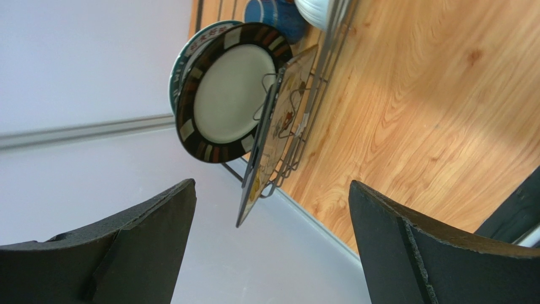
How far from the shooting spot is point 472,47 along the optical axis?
0.313 m

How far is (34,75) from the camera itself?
0.518 m

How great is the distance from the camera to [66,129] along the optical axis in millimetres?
601

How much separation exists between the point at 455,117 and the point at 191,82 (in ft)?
1.084

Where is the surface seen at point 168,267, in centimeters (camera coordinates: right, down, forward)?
(-4.3, 4.6, 11.1)

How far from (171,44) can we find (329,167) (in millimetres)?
491

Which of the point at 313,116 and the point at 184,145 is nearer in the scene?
the point at 184,145

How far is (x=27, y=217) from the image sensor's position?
446 millimetres

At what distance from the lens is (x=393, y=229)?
0.312 ft

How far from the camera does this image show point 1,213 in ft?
1.442

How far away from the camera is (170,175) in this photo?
60.9 cm

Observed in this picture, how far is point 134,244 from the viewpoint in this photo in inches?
3.29

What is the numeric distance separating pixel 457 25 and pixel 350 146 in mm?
209

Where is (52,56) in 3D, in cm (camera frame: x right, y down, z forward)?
(-42.7, -18.9, 52.1)

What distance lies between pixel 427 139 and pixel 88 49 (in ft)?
2.123

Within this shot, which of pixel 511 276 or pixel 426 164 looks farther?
pixel 426 164

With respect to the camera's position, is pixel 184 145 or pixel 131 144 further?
pixel 131 144

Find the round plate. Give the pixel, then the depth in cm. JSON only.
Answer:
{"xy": [231, 95], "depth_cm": 41.2}
